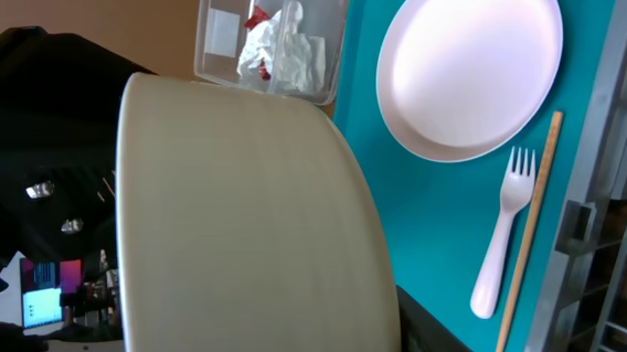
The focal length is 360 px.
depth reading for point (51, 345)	34.6 centimeters.
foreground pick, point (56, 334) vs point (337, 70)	Point (56, 334).
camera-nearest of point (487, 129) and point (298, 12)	Point (487, 129).
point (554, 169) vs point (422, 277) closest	Point (554, 169).
